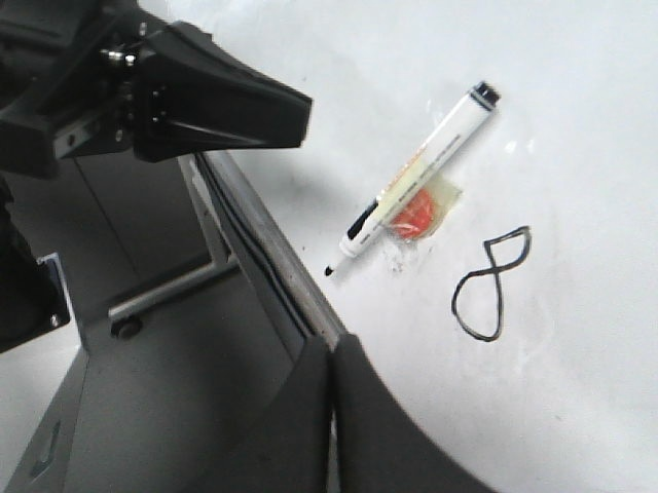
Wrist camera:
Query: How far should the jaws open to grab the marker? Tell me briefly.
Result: 1.4 cm
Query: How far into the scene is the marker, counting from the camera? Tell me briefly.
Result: Its depth is about 24.7 cm.
